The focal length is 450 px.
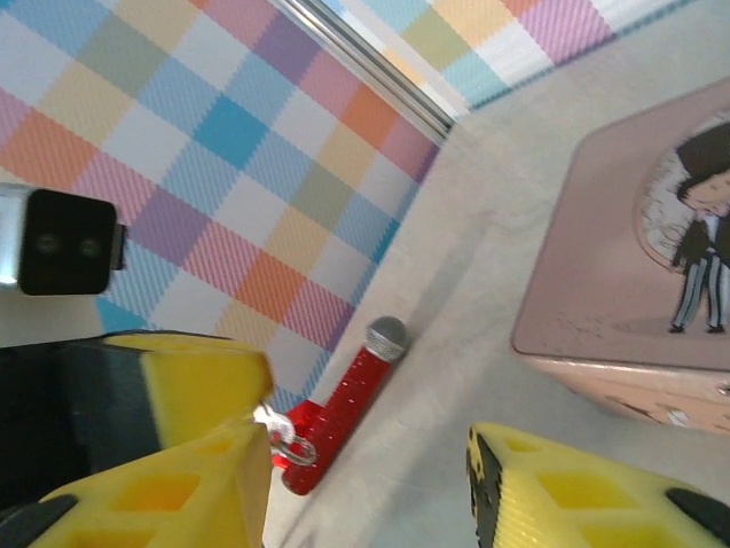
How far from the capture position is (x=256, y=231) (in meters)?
0.704

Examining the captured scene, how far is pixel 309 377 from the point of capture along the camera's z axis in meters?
0.740

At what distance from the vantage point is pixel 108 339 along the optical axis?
0.171 m

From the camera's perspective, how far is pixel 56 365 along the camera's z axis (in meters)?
0.162

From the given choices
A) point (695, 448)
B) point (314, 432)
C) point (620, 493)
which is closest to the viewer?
point (620, 493)

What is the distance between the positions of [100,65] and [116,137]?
3.87 inches

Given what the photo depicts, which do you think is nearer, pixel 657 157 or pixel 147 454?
pixel 147 454

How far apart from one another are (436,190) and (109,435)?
0.610m

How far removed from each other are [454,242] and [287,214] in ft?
0.957

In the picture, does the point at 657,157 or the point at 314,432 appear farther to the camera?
the point at 314,432

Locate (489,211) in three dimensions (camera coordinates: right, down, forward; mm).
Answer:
(150, -75, 541)

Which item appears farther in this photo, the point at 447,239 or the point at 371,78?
the point at 371,78

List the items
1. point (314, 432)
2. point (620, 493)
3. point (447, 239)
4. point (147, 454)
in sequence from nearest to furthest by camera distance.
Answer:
point (620, 493)
point (147, 454)
point (314, 432)
point (447, 239)

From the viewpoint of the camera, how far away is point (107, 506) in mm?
61

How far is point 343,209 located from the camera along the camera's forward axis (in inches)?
30.39

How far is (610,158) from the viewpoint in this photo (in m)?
0.292

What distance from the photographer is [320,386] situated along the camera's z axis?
656mm

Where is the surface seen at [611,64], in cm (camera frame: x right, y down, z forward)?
(27.4, -23.2, 49.9)

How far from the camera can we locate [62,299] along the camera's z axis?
0.190 metres

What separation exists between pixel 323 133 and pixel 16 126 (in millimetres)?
425

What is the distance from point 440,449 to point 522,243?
8.58 inches

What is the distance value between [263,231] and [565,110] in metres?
0.453

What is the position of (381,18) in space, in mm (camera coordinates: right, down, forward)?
(25, -400, 702)
